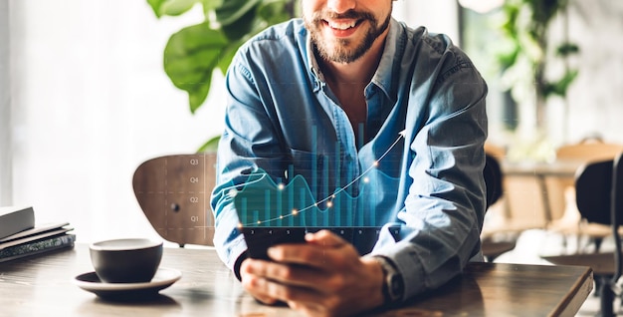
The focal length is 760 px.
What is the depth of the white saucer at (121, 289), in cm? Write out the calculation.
Edges: (73, 282), (182, 276)
Real size ≈ 13.0 cm
Apparent size = √((182 − 73)² + (282 − 276)²) = 109 px
Depth = focal length × real size / apparent size = 760 × 13.0 / 109 = 90.6 cm
